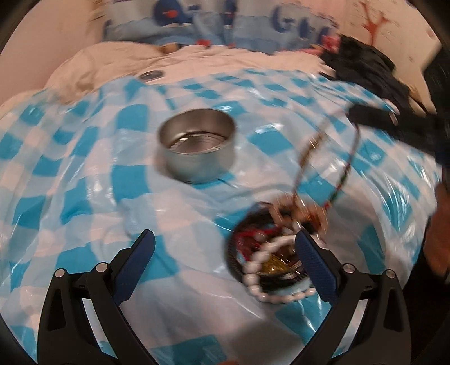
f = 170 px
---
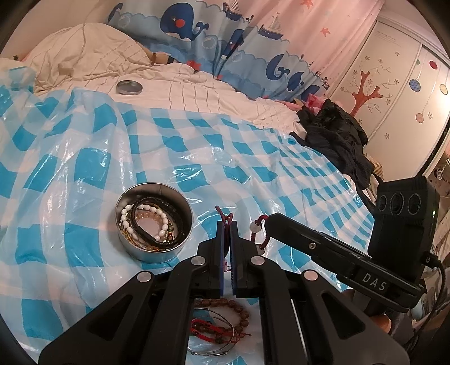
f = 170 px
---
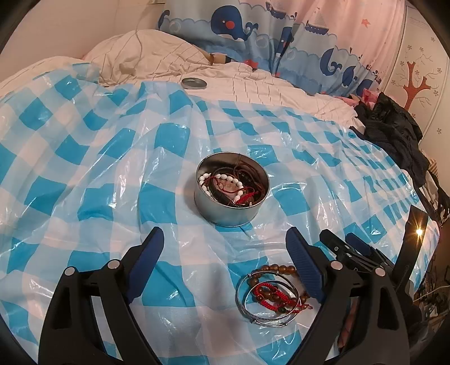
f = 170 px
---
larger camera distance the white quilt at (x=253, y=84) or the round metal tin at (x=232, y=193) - the white quilt
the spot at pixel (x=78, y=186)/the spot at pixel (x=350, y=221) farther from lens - the spot at pixel (x=350, y=221)
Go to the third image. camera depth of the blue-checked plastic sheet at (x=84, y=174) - 0.191 m
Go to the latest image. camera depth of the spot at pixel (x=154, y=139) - 0.243 m
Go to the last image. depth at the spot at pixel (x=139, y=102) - 0.312 m
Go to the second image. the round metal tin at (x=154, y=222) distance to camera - 0.222 m
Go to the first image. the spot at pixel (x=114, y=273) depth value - 0.062 m
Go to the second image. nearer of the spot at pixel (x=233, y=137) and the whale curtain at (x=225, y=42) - the spot at pixel (x=233, y=137)
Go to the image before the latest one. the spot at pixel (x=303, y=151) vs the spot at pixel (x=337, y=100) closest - the spot at pixel (x=303, y=151)
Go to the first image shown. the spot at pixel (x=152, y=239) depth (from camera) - 0.103 m
